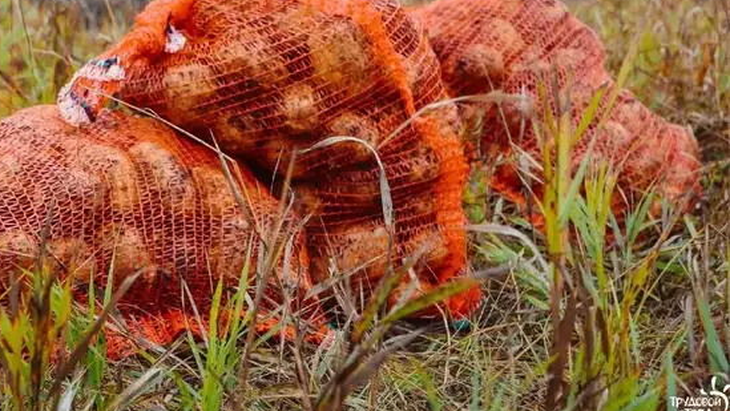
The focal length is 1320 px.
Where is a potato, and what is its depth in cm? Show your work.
Position in the image: (350, 252)
Opposite edges: (310, 258), (388, 245)
Apparent size = sqrt((388 - 310)^2 + (258 - 245)^2) = 79 px
Real size: about 9.9 cm
Distance from the camera = focal length * real size / apparent size = 1320 * 9.9 / 79 = 165.4 cm
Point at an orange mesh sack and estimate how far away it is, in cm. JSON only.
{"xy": [60, 193], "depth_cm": 153.2}
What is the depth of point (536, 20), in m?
1.906
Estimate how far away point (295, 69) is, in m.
1.597
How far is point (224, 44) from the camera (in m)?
1.607
